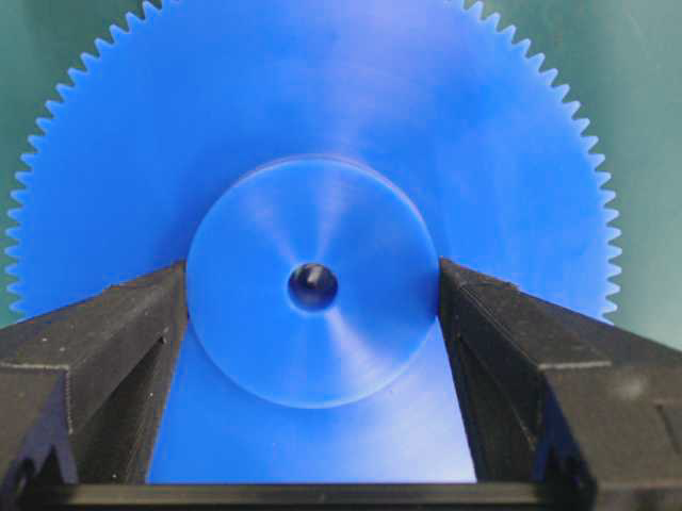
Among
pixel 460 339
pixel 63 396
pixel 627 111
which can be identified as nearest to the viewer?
pixel 63 396

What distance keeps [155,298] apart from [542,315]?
7.3 centimetres

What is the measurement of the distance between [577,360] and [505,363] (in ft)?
0.055

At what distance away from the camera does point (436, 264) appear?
161 millimetres

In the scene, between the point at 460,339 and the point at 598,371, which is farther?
the point at 460,339

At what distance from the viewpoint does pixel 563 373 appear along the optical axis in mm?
96

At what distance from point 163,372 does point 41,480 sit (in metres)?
0.054

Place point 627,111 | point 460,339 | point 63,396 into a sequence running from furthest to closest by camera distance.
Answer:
point 627,111
point 460,339
point 63,396

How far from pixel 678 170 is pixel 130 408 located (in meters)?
0.181

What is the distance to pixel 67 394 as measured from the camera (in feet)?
0.311

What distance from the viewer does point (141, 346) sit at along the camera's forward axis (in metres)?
0.127

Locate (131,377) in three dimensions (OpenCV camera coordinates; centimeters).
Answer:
(-4.0, 2.5, 13.6)

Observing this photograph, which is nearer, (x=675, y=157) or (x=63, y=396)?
(x=63, y=396)

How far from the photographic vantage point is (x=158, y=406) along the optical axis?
0.140 m

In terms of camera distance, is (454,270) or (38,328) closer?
(38,328)

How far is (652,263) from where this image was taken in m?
0.222

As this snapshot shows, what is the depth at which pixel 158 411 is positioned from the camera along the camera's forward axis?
0.461 ft

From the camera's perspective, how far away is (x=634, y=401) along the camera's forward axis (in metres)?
0.090

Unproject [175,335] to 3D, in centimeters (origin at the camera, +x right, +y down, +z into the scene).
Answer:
(-3.4, 1.9, 15.0)

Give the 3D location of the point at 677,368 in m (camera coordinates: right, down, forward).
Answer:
(0.048, 0.016, 0.094)

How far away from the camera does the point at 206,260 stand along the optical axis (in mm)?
161

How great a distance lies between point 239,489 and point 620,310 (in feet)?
0.605

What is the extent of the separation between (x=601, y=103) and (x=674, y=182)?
0.035 metres
